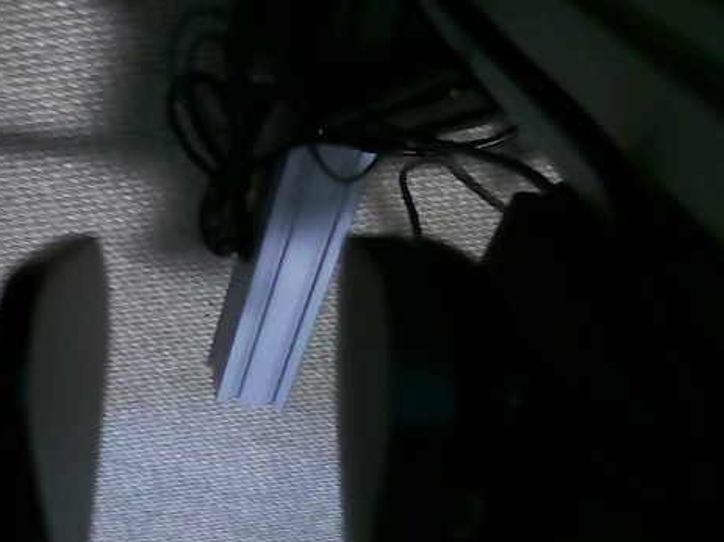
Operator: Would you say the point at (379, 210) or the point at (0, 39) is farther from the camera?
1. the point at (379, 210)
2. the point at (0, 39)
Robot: 1
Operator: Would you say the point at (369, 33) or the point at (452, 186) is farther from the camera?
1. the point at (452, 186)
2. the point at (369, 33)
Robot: 1
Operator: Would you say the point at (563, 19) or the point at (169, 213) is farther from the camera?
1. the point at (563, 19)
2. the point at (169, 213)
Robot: 2
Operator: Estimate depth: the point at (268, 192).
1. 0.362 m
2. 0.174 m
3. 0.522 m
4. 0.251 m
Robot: 3
